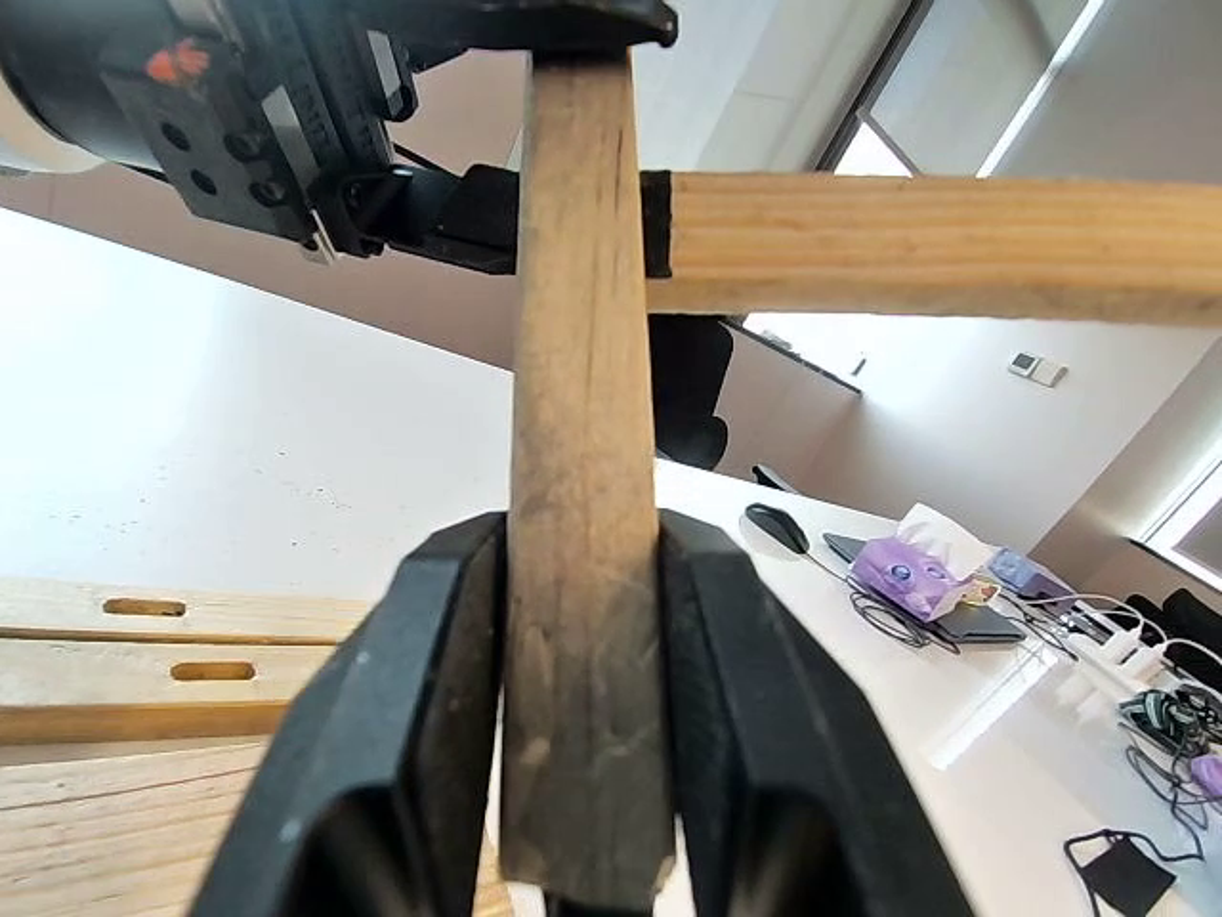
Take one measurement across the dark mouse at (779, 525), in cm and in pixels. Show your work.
Physical size ≈ 9.4 cm
Endpoints: (753, 505), (808, 547)
Apparent size = √((808 - 753)² + (547 - 505)²) = 69 px
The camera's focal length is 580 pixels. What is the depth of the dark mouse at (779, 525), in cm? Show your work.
Depth = focal length · physical size / apparent size = 580 · 9.4 / 69 = 79.0 cm
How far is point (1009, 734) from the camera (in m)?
0.607
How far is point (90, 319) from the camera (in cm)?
46.7
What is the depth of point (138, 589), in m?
0.259
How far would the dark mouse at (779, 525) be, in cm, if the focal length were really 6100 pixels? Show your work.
Depth = focal length · physical size / apparent size = 6100 · 9.4 / 69 = 831.0 cm
